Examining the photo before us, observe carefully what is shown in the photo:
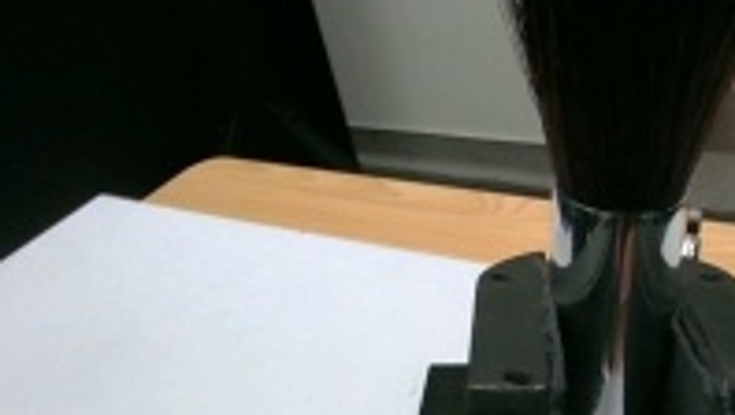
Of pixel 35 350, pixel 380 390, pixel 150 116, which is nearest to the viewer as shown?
pixel 380 390

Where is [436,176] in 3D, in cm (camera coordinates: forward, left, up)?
(179.2, -15.7, 6.9)

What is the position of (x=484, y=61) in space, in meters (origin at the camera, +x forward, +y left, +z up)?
(1.622, -0.238, 0.292)

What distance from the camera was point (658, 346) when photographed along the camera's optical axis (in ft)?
0.28

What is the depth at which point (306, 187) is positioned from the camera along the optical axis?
619 millimetres

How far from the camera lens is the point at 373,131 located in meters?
1.90

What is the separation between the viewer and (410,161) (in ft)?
6.04

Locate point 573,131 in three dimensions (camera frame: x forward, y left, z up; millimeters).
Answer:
(79, -21, 8)

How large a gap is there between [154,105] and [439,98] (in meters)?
0.56

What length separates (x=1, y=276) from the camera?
0.58 m

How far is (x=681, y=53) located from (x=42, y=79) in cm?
147.8

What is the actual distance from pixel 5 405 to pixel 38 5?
1106 millimetres

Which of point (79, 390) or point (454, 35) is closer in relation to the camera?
point (79, 390)

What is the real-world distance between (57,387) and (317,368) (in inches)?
5.74

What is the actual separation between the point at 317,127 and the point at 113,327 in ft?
4.10

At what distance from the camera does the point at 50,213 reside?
146.8 cm

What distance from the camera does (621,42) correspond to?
72 millimetres

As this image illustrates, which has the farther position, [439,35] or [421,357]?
[439,35]

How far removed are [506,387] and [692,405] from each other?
0.02m

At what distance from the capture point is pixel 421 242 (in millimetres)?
511

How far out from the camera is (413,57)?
1714mm

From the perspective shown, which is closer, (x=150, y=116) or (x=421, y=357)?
(x=421, y=357)

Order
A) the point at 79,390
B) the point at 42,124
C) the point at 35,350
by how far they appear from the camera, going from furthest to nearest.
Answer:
the point at 42,124, the point at 35,350, the point at 79,390
